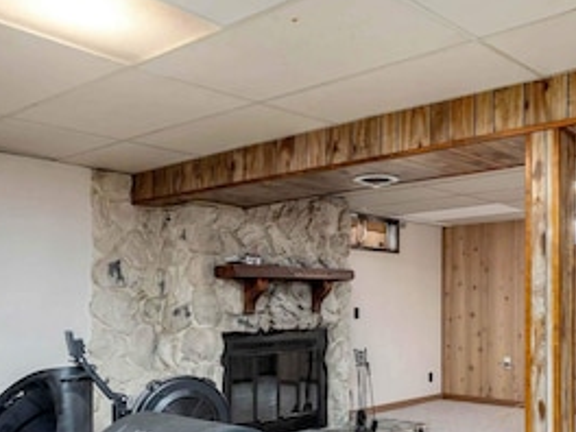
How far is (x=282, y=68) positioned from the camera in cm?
274

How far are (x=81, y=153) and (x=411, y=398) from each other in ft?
14.5

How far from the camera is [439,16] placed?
7.16 ft

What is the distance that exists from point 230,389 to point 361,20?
3.66 m

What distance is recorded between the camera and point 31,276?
181 inches

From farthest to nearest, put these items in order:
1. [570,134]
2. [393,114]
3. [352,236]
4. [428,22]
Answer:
1. [352,236]
2. [393,114]
3. [570,134]
4. [428,22]

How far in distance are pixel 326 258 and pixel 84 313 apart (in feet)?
6.97

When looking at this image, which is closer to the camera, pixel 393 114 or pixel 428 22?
pixel 428 22

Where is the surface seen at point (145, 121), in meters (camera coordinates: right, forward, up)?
(-0.68, 3.60, 0.45)

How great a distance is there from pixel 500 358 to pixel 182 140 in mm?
4625

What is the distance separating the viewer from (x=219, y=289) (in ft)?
17.3

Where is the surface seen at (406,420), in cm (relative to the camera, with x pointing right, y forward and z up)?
(115, 611, -199)

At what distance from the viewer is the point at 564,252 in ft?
8.53

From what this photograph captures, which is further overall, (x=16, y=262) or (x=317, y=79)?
(x=16, y=262)

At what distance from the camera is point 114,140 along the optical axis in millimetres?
4058

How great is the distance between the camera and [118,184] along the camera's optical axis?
5.00 meters

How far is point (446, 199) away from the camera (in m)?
5.76

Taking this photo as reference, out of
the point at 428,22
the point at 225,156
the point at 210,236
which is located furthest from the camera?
the point at 210,236

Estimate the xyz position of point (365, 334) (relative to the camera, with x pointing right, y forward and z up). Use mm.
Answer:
(812, 6687, -1237)

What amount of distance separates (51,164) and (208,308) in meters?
1.43

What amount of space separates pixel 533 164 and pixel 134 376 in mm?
3357

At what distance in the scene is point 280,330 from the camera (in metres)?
5.62

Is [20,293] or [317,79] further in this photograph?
[20,293]
